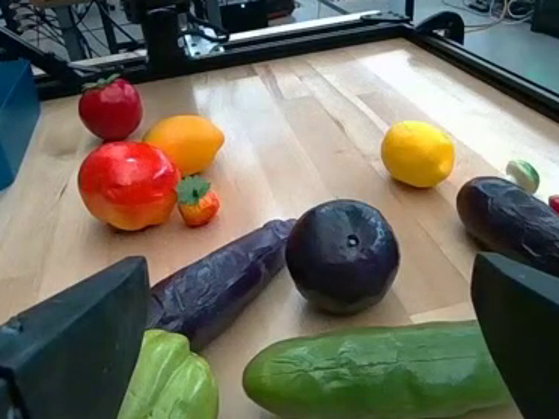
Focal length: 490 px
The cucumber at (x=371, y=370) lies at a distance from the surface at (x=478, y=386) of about 1.9 in.
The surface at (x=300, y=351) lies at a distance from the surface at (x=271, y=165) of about 9.9 in.
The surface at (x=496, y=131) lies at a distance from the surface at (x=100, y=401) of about 18.5 in.
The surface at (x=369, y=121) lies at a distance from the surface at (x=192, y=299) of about 12.3 in.
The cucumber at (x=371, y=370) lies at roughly 8.8 in from the camera.
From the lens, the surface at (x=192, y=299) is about 11.2 in away.
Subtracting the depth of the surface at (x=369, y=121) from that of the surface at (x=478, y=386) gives -11.6 in.
